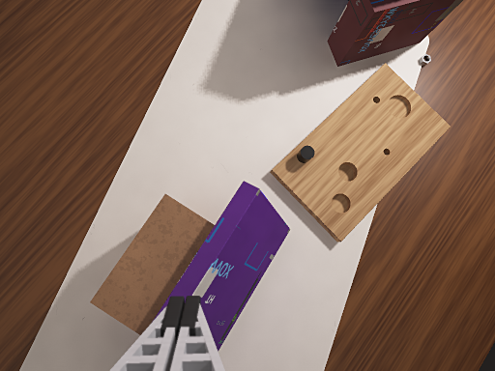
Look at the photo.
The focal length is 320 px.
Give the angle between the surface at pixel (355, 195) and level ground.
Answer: approx. 1°
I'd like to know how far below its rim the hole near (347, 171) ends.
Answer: approx. 9 millimeters
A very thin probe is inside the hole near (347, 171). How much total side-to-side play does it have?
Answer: approx. 19 millimeters
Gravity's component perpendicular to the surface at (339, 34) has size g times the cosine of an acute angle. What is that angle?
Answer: approx. 90°
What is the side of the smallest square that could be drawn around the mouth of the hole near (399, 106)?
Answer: approx. 25 millimeters
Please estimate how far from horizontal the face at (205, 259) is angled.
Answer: approx. 28°
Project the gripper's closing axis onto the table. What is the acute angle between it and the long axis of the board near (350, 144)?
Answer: approx. 43°
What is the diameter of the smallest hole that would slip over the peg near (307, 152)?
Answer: approx. 13 millimeters
